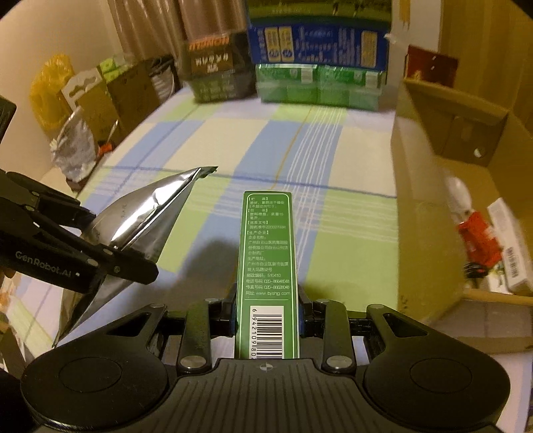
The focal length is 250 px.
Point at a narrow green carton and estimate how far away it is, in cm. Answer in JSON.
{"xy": [267, 283], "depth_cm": 11.3}
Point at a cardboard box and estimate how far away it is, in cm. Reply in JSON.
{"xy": [443, 127], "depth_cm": 30.2}
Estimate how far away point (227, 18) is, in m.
1.08
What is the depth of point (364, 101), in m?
0.44
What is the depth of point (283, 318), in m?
0.10
